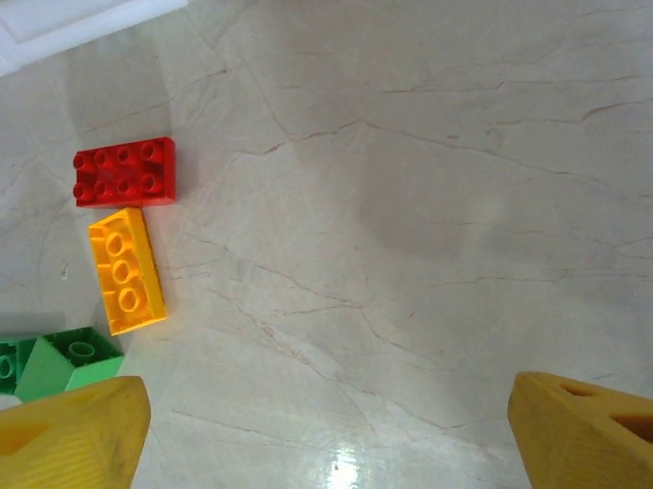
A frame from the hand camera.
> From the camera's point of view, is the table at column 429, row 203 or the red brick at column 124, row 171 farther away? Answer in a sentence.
From the camera's viewpoint, the farther of the red brick at column 124, row 171 and the table at column 429, row 203 is the red brick.
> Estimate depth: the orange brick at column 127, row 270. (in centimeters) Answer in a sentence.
Seen from the camera, the orange brick at column 127, row 270 lies at a depth of 22.4 cm.
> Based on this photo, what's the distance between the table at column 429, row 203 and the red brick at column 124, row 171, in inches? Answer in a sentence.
The 3D distance between the table at column 429, row 203 and the red brick at column 124, row 171 comes to 6.1 in.
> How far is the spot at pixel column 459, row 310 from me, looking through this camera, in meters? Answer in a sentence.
From the viewpoint of this photo, the spot at pixel column 459, row 310 is 0.169 m away.
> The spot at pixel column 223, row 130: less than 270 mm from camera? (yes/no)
Yes
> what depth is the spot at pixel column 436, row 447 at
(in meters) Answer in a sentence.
From where the picture was taken, the spot at pixel column 436, row 447 is about 0.170 m away.
